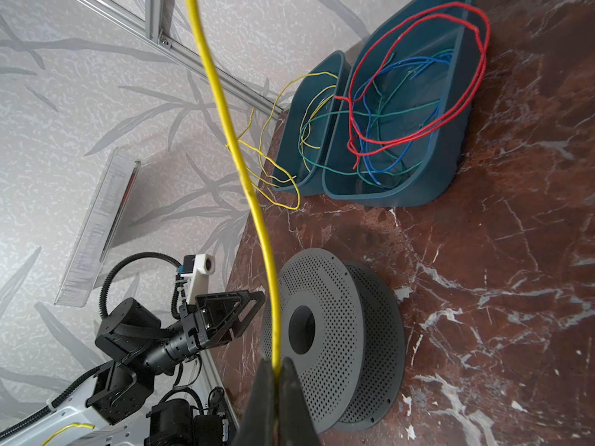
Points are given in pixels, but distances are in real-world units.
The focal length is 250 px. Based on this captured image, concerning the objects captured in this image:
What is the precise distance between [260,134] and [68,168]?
53.4 cm

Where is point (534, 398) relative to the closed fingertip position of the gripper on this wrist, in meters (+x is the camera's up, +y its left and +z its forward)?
(-0.069, -0.182, 0.107)

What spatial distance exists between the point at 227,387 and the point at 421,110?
0.632 metres

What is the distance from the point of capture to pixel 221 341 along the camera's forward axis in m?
0.364

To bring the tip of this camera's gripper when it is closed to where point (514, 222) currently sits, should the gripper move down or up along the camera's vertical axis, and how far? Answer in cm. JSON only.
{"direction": "up", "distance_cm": 5.2}

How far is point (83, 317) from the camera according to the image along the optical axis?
616mm

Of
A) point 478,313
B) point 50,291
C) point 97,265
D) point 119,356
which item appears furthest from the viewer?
point 50,291

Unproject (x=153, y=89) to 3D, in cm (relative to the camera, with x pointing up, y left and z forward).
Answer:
(34.6, 40.1, 65.9)

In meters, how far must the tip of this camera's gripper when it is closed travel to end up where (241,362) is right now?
0.527

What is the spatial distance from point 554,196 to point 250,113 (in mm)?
754

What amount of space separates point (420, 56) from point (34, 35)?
0.809 metres

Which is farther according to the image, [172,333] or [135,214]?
[135,214]

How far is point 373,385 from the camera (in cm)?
29.4

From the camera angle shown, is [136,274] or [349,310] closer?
[349,310]

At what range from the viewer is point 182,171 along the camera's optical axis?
2.350ft

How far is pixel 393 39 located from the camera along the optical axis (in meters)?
0.374

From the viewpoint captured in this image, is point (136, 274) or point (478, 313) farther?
point (136, 274)

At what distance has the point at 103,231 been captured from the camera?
53.3cm

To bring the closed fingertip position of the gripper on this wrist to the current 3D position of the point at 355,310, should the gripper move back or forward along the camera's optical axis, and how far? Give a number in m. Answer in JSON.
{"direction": "forward", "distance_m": 0.170}

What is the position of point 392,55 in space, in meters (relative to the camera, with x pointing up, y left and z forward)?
(0.234, -0.139, 0.394)

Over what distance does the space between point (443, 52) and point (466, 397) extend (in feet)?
1.192

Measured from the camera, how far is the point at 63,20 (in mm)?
547

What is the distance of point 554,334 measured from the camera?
203mm

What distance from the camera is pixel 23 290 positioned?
545mm

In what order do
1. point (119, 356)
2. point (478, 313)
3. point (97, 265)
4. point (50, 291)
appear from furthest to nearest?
point (50, 291)
point (97, 265)
point (119, 356)
point (478, 313)

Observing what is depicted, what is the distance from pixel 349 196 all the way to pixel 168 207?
0.586 metres

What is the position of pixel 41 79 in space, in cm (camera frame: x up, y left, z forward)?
(31.7, 60.3, 53.4)
